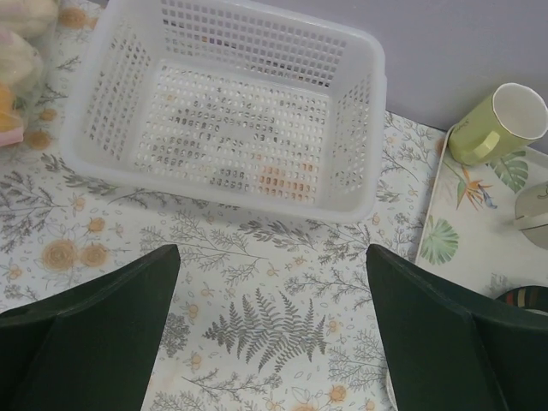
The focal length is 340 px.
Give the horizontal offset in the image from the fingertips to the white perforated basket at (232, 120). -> Left: 6.2 centimetres.
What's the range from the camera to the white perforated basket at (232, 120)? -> 49.6 centimetres.
